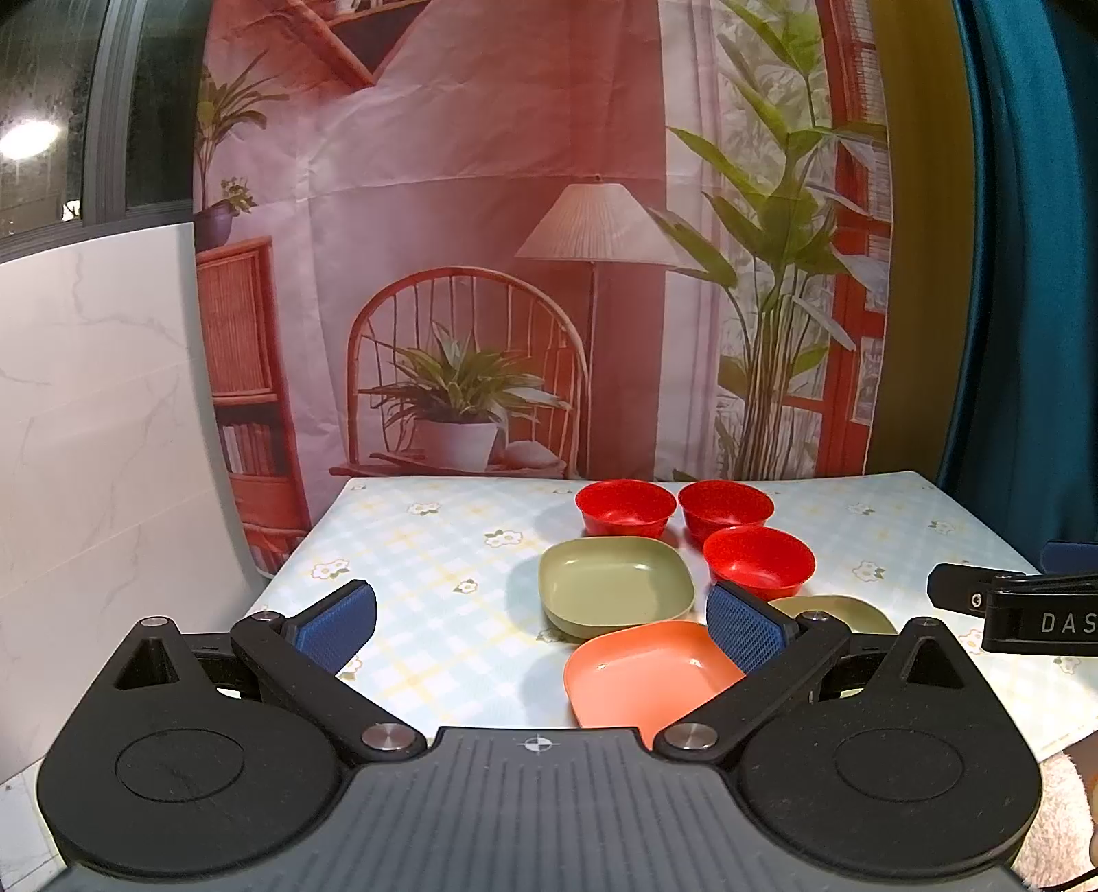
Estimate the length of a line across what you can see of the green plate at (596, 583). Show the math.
Physical size ≈ 14.8 cm
Opposite edges: (540, 599), (684, 564)
Size in pixels = √((684 − 540)² + (599 − 564)²) = 148 px
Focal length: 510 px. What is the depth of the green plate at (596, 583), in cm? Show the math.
Distance from the camera = focal length × physical size / size in pixels = 510 × 14.8 / 148 = 51.0 cm
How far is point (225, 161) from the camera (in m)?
0.678
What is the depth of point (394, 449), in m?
0.865
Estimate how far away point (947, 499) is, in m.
0.633
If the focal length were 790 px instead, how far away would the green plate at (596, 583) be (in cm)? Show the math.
Distance from the camera = focal length × physical size / size in pixels = 790 × 14.8 / 148 = 79.0 cm
